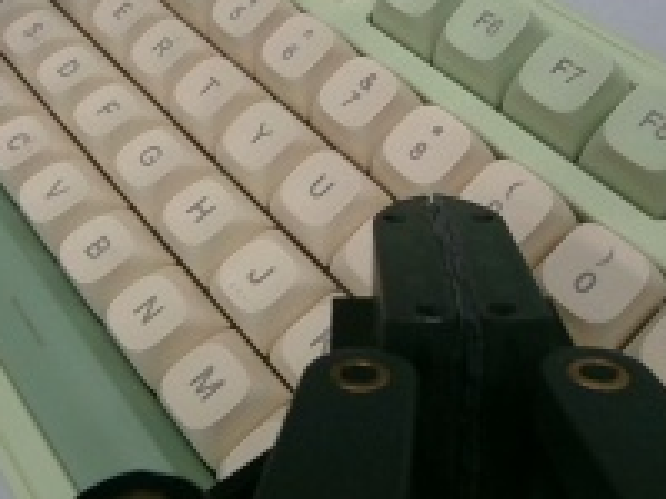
the spot at 171,48 distance from viewpoint	0.16 m.
the spot at 521,347 camera distance	0.07 m.
distance between the spot at 134,281 and the spot at 228,460	0.04 m.
the spot at 208,374 distance from viewpoint	0.12 m.
distance the spot at 171,48 to the spot at 521,347	0.12 m.
the spot at 228,460-to-spot at 134,281 depth gap	0.02 m.
